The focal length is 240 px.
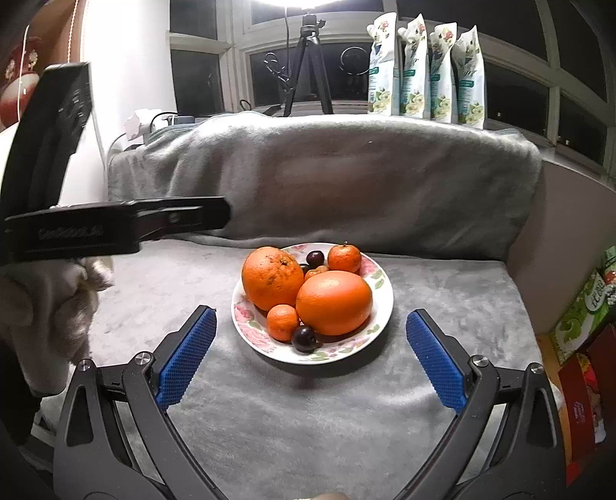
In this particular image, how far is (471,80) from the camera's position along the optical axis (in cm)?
29.4

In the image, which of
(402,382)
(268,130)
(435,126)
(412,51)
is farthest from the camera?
(412,51)

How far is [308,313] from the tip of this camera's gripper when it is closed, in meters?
0.09

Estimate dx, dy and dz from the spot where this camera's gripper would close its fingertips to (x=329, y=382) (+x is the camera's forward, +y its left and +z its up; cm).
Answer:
(6.2, -1.7, -9.3)

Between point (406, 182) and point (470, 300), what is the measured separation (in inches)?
6.94

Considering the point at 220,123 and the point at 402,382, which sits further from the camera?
the point at 220,123

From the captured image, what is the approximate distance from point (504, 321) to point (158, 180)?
57.5 centimetres

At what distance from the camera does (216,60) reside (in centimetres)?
79.1

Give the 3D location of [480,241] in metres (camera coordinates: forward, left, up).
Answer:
(0.291, -0.257, 0.002)

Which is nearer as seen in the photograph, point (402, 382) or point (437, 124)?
point (402, 382)

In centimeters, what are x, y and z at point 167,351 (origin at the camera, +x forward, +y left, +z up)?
(7.2, 5.5, -4.2)

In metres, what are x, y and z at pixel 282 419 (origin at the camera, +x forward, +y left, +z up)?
(0.162, 0.024, -0.152)

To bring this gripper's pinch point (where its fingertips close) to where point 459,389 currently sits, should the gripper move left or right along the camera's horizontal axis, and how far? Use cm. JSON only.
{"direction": "right", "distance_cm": 5.1}

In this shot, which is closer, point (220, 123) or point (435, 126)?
point (435, 126)

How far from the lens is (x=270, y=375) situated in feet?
0.66

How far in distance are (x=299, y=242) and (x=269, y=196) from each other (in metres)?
0.09

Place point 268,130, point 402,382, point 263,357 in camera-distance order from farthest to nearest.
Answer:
point 268,130
point 263,357
point 402,382

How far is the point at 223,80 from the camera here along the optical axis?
2.810 ft

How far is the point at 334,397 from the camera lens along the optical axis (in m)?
0.18

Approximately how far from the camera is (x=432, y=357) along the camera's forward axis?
0.08 metres

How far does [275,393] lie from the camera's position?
0.18m

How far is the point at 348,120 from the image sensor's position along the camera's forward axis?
0.27 meters

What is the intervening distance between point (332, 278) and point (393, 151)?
17.4cm

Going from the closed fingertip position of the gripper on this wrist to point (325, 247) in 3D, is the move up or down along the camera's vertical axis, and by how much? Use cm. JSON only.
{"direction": "up", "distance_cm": 3.0}

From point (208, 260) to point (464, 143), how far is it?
413 millimetres

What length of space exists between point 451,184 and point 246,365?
0.33m

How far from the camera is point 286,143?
0.948 feet
